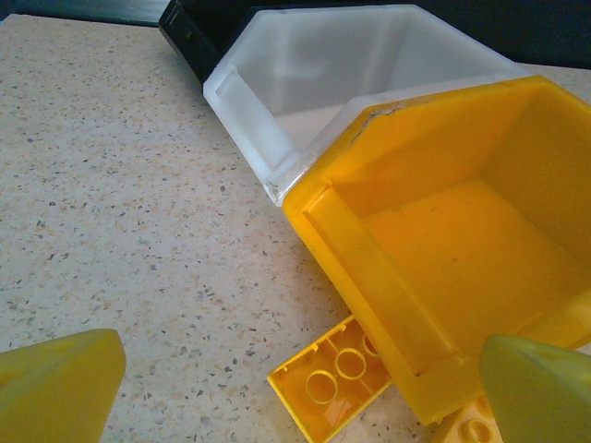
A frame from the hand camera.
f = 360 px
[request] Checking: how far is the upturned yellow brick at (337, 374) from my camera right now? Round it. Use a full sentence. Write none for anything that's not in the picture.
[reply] The z-distance from the camera to the upturned yellow brick at (337, 374) is 15 centimeters.
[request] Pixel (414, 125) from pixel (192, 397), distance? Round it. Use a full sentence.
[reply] Pixel (414, 125) and pixel (192, 397) are 17 centimeters apart.
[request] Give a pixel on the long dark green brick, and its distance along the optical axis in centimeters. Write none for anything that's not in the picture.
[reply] none
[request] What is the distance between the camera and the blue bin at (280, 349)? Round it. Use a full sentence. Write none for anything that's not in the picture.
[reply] none
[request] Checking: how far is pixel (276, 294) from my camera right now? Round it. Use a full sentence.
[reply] Seen from the camera, pixel (276, 294) lies at a depth of 19 centimeters.
